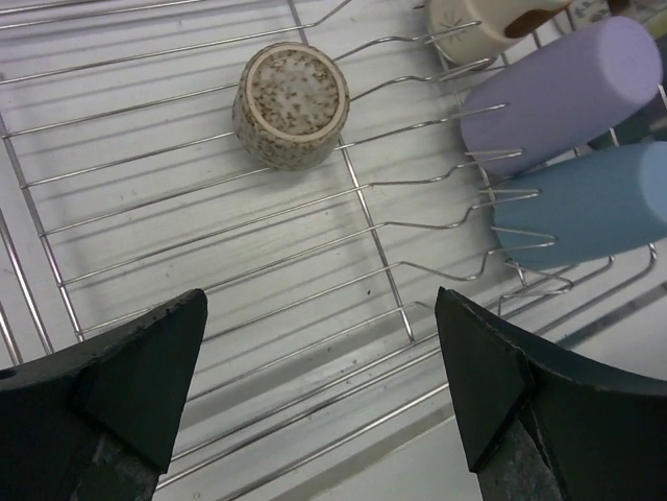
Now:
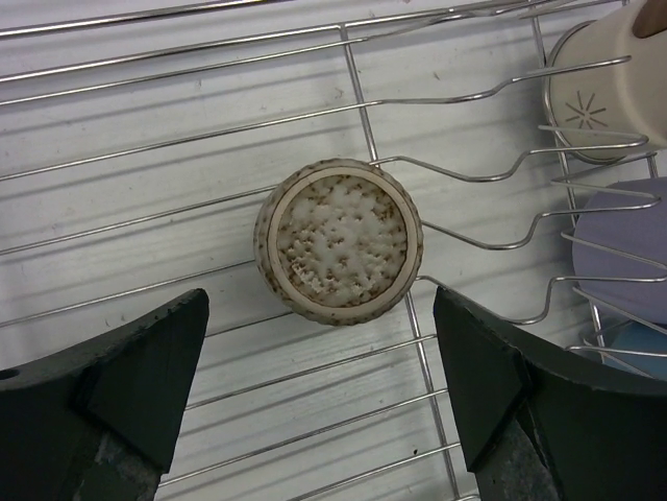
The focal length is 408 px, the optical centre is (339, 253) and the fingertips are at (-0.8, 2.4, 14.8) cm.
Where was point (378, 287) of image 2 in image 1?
[322, 123]
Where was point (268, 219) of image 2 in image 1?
[244, 78]
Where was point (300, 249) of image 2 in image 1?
[268, 100]
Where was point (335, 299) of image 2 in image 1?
[294, 130]
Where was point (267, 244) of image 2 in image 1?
[245, 94]
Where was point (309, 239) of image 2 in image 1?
[272, 93]
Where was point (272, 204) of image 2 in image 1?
[246, 69]
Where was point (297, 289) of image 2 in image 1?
[268, 123]
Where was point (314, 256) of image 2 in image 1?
[277, 104]
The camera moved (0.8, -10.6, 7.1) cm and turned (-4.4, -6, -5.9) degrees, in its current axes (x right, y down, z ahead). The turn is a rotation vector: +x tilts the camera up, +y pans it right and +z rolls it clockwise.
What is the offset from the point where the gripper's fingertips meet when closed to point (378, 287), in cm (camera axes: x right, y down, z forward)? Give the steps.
In image 1: (322, 123)
Lens distortion: small
With the camera's turn undone = (322, 123) rotated by (4.4, 6, 5.9) degrees = (380, 88)
Shift in y = 88 - 287 = -199 px
Pixels from centre = 88 - 253 = -165 px
Depth = (focal length · move down - pixels from centre · move ahead) / shift = (408 · (-10.6) - (-165) · 7.1) / (-199) = (-4324.8 - (-1171.5)) / (-199) = -3153.3 / (-199) = 15.8 cm
Right of the camera = (x - centre x) · depth / focal length = (378 - 339) · 15.8 / 408 = 1.5 cm
Down from the camera = (y - centre y) · depth / focal length = (287 - 253) · 15.8 / 408 = 1.3 cm
From the fingertips = (right, down, depth) - fingertips = (1.5, 1.3, 15.8) - (-0.8, 2.4, 14.8) = (2.3, -1.1, 1.0) cm
Is that point where the fingertips would close? maybe
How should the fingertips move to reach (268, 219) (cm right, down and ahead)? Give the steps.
In image 1: (244, 78)
Lens distortion: small
With the camera's turn undone = (244, 78) rotated by (4.4, 6, 5.9) degrees = (306, 36)
Shift in y = 36 - 219 = -183 px
Pixels from centre = 36 - 253 = -217 px
Depth = (focal length · move down - pixels from centre · move ahead) / shift = (408 · (-10.6) - (-217) · 7.1) / (-183) = (-4324.8 - (-1540.7)) / (-183) = -2784.1 / (-183) = 15.2 cm
Right of the camera = (x - centre x) · depth / focal length = (268 - 339) · 15.2 / 408 = -2.6 cm
Down from the camera = (y - centre y) · depth / focal length = (219 - 253) · 15.2 / 408 = -1.3 cm
From the fingertips = (right, down, depth) - fingertips = (-2.6, -1.3, 15.2) - (-0.8, 2.4, 14.8) = (-1.8, -3.7, 0.4) cm
Is that point where the fingertips would close? no
